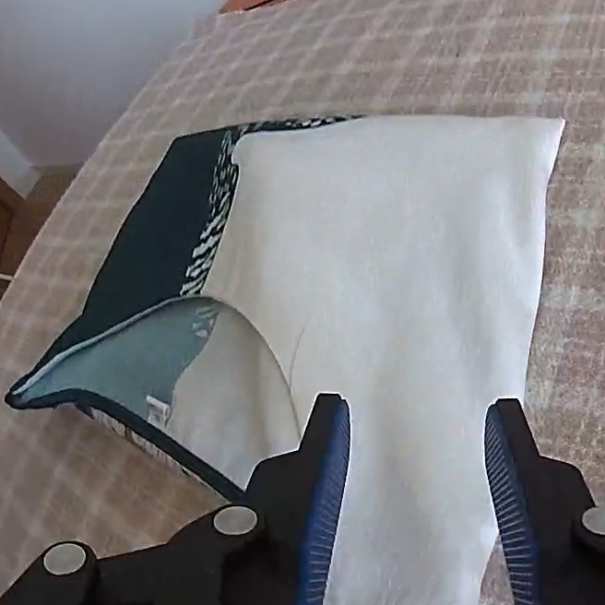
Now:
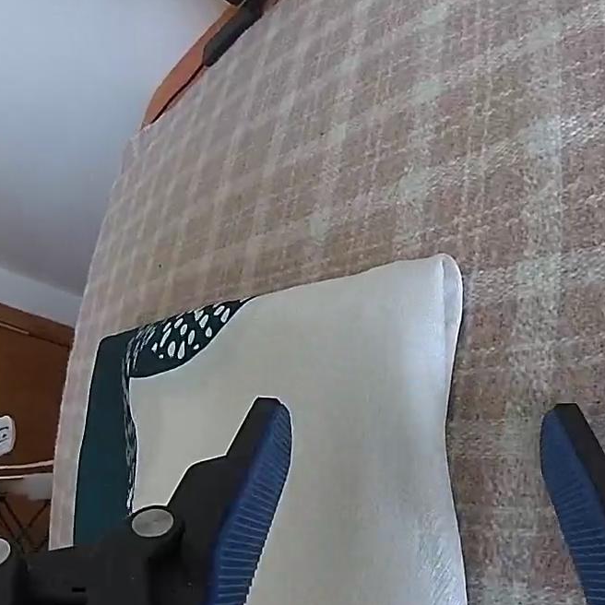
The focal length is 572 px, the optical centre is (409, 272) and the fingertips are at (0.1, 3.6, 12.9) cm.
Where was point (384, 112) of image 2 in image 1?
[513, 56]
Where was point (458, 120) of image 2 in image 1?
[569, 74]
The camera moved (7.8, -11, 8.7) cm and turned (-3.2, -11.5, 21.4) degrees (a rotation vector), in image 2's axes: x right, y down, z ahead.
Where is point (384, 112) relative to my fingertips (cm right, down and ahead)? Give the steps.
In image 1: (513, 56)
Lens distortion: large, but it has little effect on this depth
Corrected for the turn = (513, 56) rotated by (3.2, 11.5, -21.4) degrees = (538, -38)
Parallax in x = 538 - 384 = 154 px
Pixels from centre = 538 - 409 = 129 px
Depth = (focal length × move right - pixels from centre × move ahead) / parallax = (572 × 7.8 - 129 × 8.7) / 154 = (4461.6 - 1122.3) / 154 = 3339.3 / 154 = 21.7 cm
Right of the camera = (x - centre x) × depth / focal length = (384 - 409) × 21.7 / 572 = -0.9 cm
Down from the camera = (y - centre y) × depth / focal length = (112 - 272) × 21.7 / 572 = -6.1 cm
Offset = (right, down, depth) - fingertips = (-0.9, -6.1, 21.7) - (0.1, 3.6, 12.9) = (-1.0, -9.7, 8.8) cm
Would closing now pinch that exact spot? no
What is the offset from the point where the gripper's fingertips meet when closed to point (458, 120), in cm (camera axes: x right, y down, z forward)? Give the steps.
In image 1: (569, 74)
Lens distortion: too large to triangulate
Depth ≈ 17.9 cm
Right of the camera ≈ 1.6 cm
Down from the camera ≈ -4.9 cm
Offset = (right, down, depth) - fingertips = (1.6, -4.9, 17.9) - (0.1, 3.6, 12.9) = (1.5, -8.5, 5.0) cm
Would closing now pinch that exact spot? no
